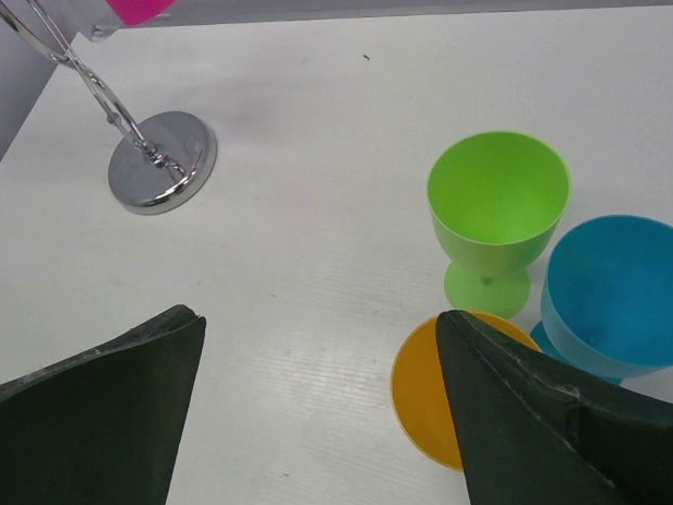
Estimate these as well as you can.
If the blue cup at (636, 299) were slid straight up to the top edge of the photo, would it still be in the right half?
yes

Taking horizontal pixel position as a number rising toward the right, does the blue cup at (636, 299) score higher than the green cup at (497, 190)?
yes

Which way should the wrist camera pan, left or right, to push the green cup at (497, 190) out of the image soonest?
left

